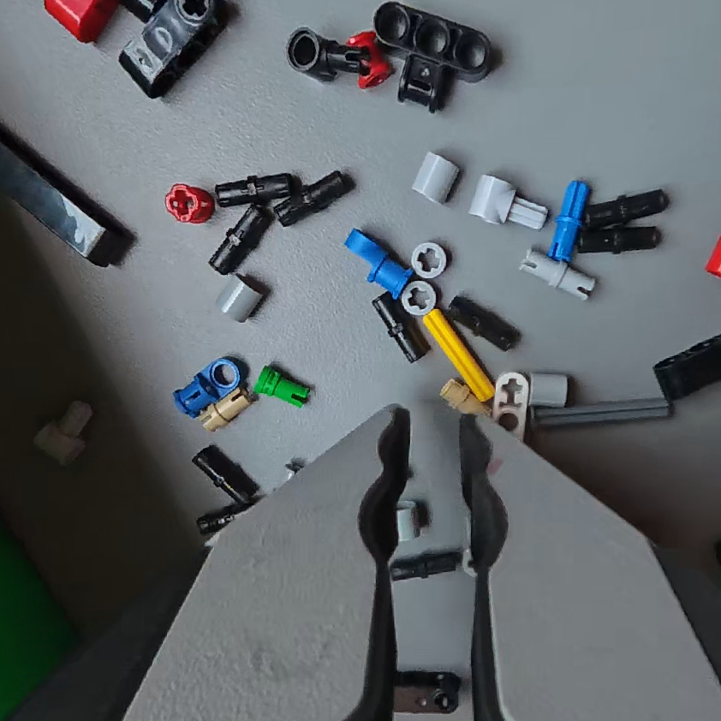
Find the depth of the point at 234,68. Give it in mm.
Roughly 159 mm from the viewpoint.
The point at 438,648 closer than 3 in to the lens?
No
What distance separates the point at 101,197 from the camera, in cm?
Estimated at 16.7 cm.
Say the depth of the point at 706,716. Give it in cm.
About 6.2 cm.
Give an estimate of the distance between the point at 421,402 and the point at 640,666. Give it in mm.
My estimate is 96 mm.
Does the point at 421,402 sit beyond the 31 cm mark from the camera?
No
